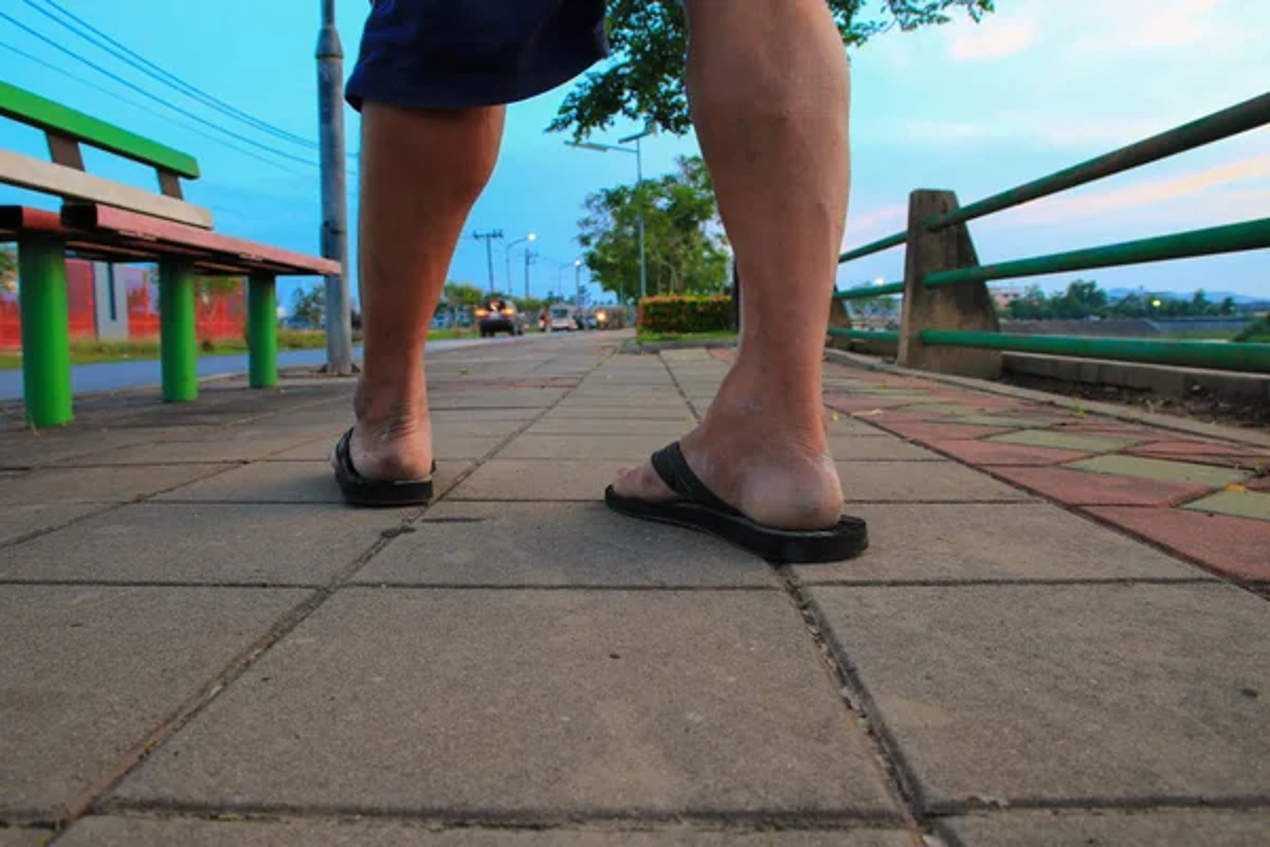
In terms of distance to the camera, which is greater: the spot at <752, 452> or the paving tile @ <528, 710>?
The spot at <752, 452>
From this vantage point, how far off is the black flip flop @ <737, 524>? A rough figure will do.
Roughly 79 cm
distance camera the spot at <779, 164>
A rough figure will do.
Roughly 77 cm
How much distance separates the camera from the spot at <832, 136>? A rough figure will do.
Roughly 78 cm
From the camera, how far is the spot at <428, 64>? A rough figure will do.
Roughly 80 cm
